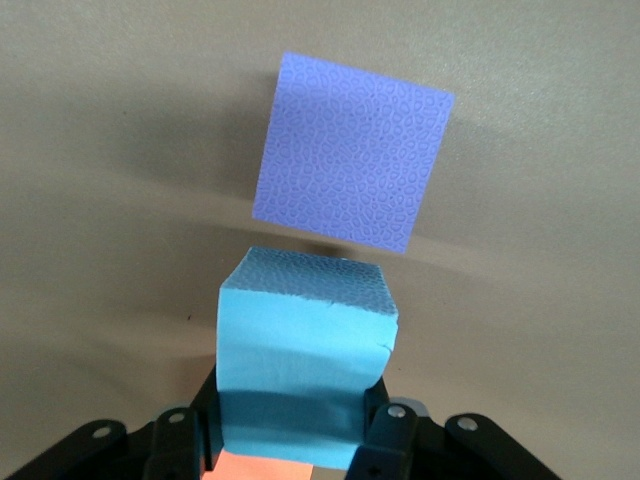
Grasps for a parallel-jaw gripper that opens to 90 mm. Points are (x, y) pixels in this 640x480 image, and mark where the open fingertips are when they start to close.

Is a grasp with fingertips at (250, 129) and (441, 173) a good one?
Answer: Yes

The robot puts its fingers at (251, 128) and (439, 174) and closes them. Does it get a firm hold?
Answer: Yes

